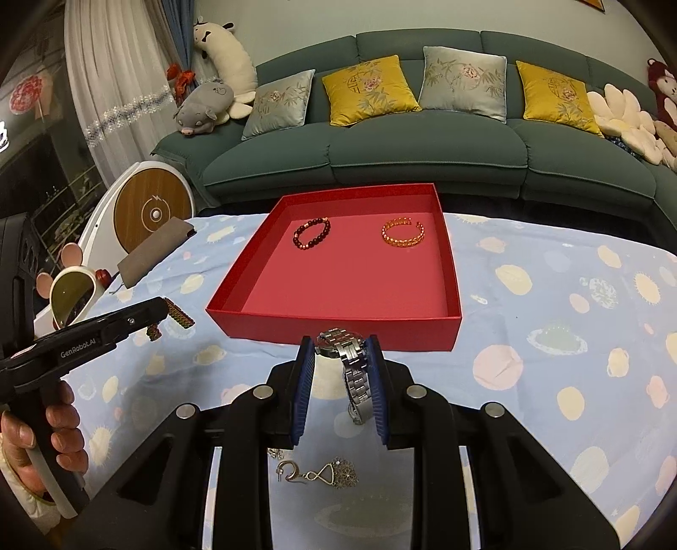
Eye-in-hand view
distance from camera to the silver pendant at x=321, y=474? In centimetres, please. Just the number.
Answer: 15.3
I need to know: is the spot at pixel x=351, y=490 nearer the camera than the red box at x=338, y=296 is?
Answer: Yes.
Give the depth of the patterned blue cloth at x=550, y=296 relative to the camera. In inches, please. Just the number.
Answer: 8.4
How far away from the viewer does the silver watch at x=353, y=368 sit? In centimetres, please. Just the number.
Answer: 12.1
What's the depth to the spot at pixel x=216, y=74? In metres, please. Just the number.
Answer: 1.354
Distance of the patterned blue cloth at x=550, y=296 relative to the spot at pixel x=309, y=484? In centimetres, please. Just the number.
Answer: 29.3
